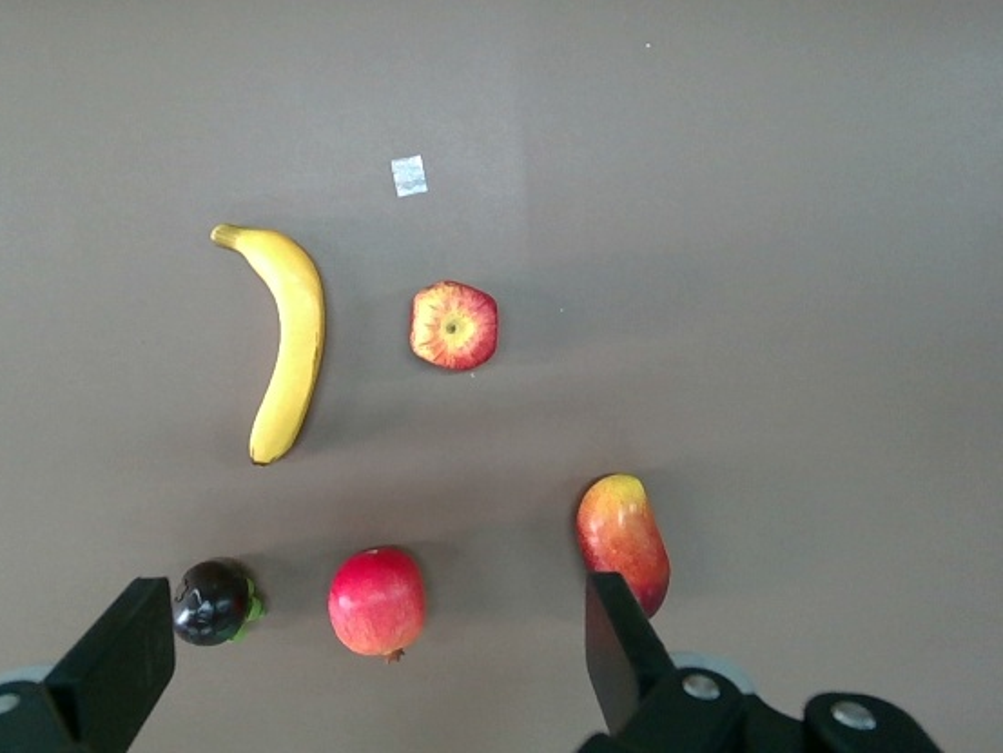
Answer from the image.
Operator: open gripper how much for the pomegranate at 376,590? Report lengths in cm.
Robot: 7.3
